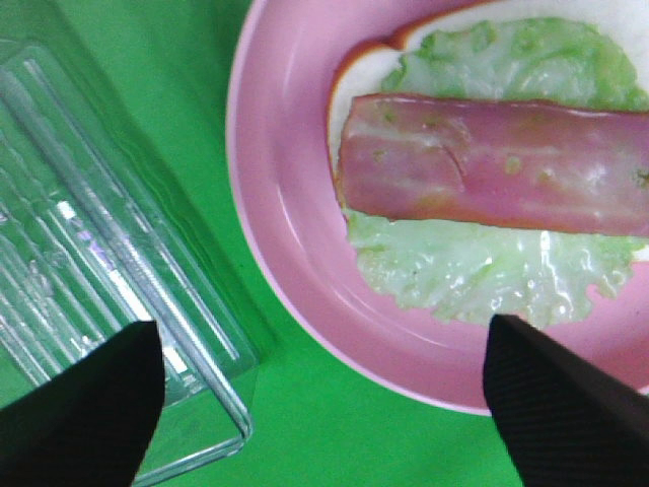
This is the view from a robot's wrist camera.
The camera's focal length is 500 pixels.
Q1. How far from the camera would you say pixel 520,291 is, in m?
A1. Approximately 0.197 metres.

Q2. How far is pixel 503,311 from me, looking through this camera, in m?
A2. The camera is 0.204 metres from pixel 503,311.

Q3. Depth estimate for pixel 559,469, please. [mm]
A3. It's roughly 89 millimetres from the lens.

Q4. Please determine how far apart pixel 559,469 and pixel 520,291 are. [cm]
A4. They're about 11.4 centimetres apart.

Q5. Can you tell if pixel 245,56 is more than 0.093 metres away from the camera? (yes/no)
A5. Yes

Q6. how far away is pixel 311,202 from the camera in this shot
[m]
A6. Close to 0.210 metres.

